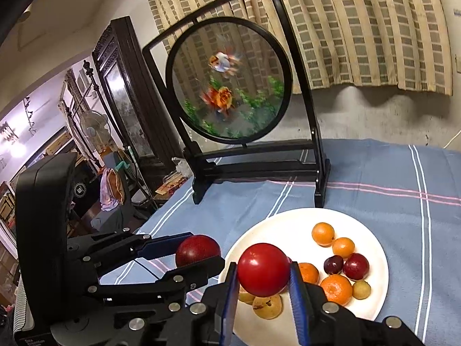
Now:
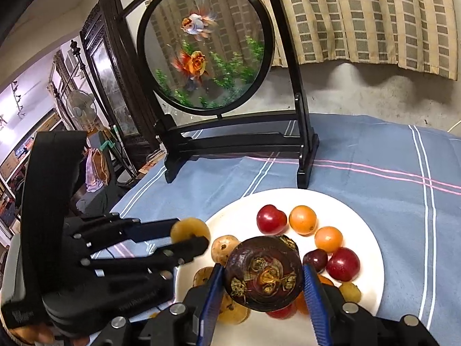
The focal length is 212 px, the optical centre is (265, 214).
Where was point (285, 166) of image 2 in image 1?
[304, 189]
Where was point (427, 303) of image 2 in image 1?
[425, 294]
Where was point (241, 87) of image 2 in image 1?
[264, 120]
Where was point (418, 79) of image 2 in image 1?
[417, 97]
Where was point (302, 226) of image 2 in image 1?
[323, 239]
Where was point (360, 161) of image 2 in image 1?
[367, 181]
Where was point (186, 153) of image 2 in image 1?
[210, 177]
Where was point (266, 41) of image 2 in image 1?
[284, 79]
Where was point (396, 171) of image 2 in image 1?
[397, 189]
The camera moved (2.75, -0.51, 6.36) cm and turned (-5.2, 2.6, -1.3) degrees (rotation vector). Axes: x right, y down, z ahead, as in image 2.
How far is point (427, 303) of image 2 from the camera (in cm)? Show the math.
Match in image 1: (425, 294)
Lens distortion: too large to triangulate
Estimated depth ≈ 17.2 cm
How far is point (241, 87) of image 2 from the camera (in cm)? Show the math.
Match in image 1: (264, 120)
Lens distortion: too large to triangulate
Estimated depth ≈ 32.5 cm
